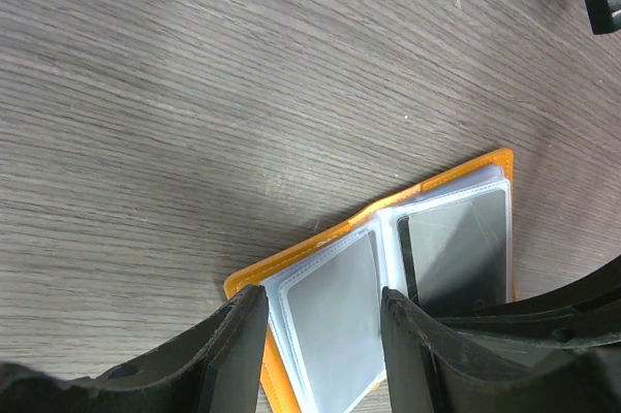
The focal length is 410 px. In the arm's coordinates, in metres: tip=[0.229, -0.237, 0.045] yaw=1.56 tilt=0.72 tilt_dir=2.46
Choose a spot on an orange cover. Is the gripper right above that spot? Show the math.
Orange cover: pixel (274, 377)
Where the gripper would land: (308, 287)
Error right in the image: about -0.010 m
Error up in the image: about -0.047 m
Image right, in the arm's axes = (cos(yaw), sin(yaw)) = (cos(1.56), sin(1.56)) = (0.011, 1.000)
Image up, in the arm's axes = (-sin(yaw), cos(yaw)) = (-1.000, 0.011)
Move = error right * image right + error up * image up = -0.010 * (0.011, 1.000) + (-0.047) * (-1.000, 0.011) = (0.047, -0.011) m
Goal = tip + move = (0.229, -0.237) + (0.047, -0.011) = (0.276, -0.248) m
Distance to move = sqrt(0.047^2 + (-0.011)^2) = 0.048 m
Lined up (within 0.02 m)? 0.048 >= 0.02, so no
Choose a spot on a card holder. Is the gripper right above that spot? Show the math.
Card holder: pixel (297, 389)
Where the gripper would land: (308, 287)
Error right in the image: about -0.004 m
Error up in the image: about -0.048 m
Image right, in the arm's axes = (cos(yaw), sin(yaw)) = (cos(1.56), sin(1.56)) = (0.011, 1.000)
Image up, in the arm's axes = (-sin(yaw), cos(yaw)) = (-1.000, 0.011)
Move = error right * image right + error up * image up = -0.004 * (0.011, 1.000) + (-0.048) * (-1.000, 0.011) = (0.048, -0.005) m
Goal = tip + move = (0.229, -0.237) + (0.048, -0.005) = (0.277, -0.242) m
Distance to move = sqrt(0.048^2 + (-0.005)^2) = 0.048 m
Lined up (within 0.02 m)? 0.048 >= 0.02, so no
